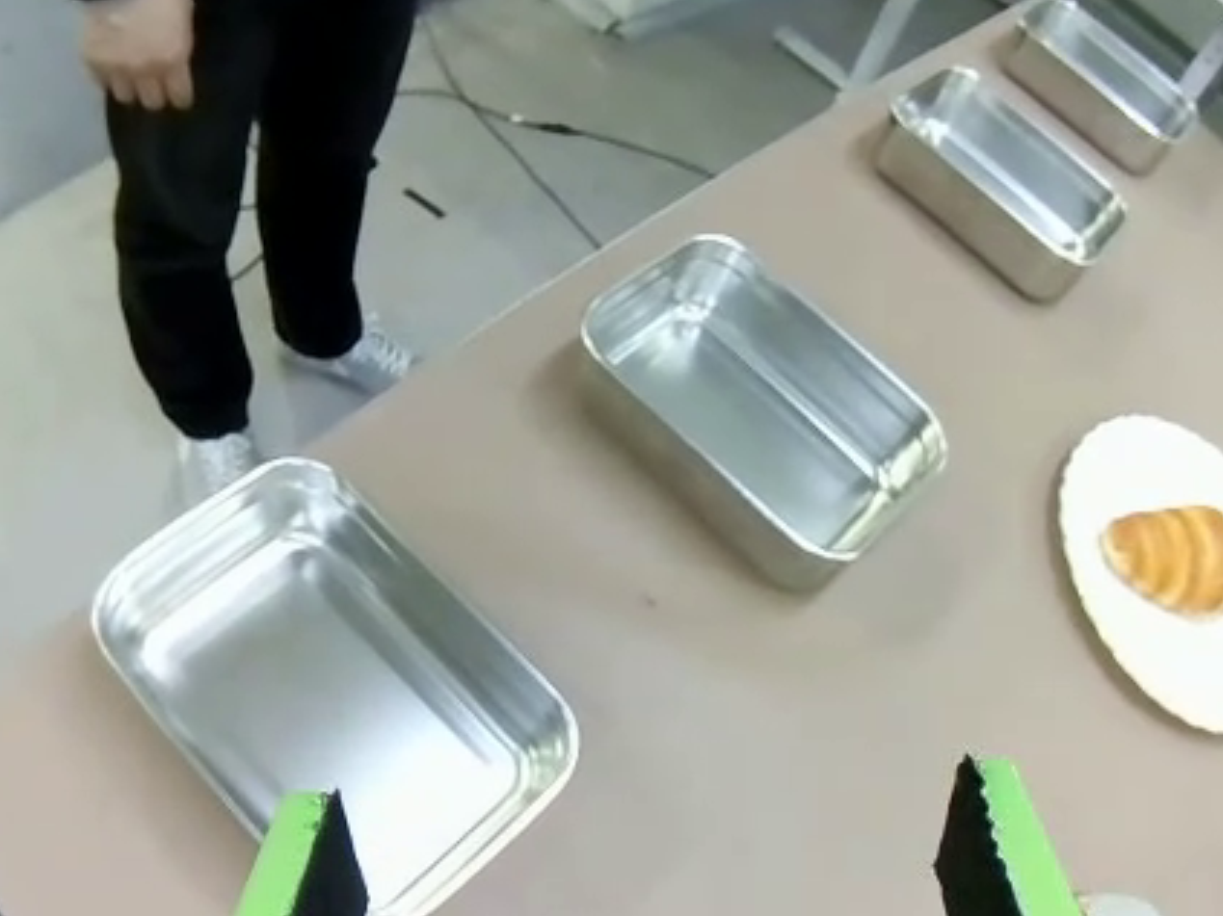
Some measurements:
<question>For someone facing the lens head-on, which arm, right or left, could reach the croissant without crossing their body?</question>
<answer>left</answer>
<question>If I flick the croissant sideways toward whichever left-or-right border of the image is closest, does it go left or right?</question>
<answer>right</answer>
